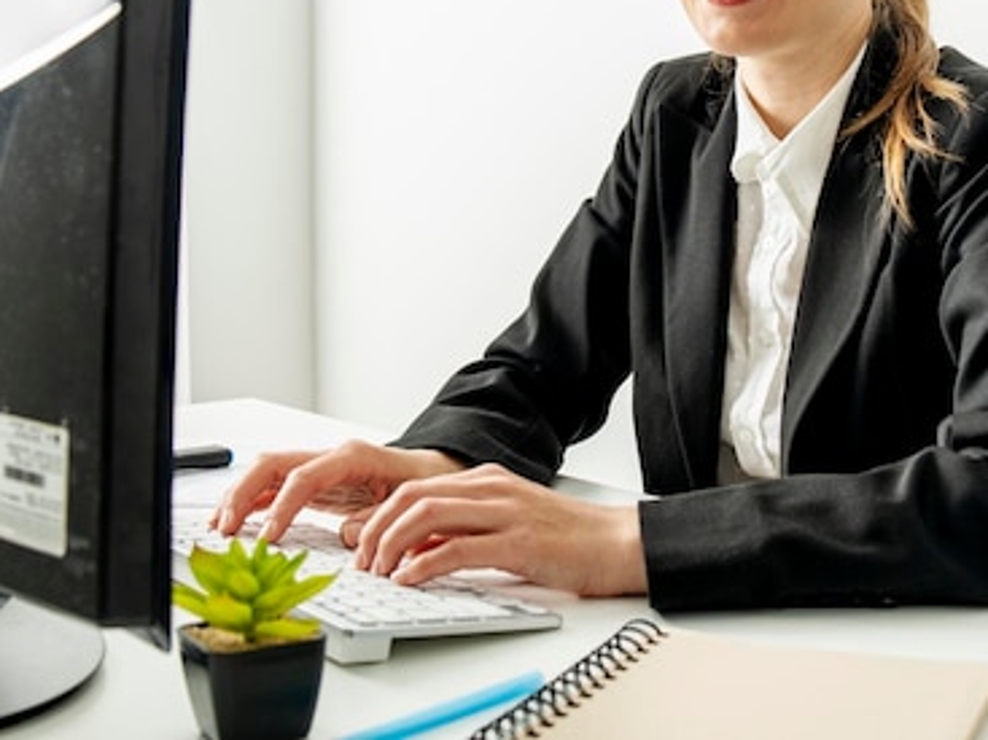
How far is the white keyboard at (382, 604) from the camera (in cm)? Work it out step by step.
Endpoints: (181, 506), (535, 631)
Actual size ≈ 20.3 cm
Size in the image = sqrt((535 - 181)^2 + (631 - 506)^2) = 375 px
Focal length ≈ 1590 px
Depth = focal length * actual size / size in the image = 1590 * 20.3 / 375 = 86.1 cm
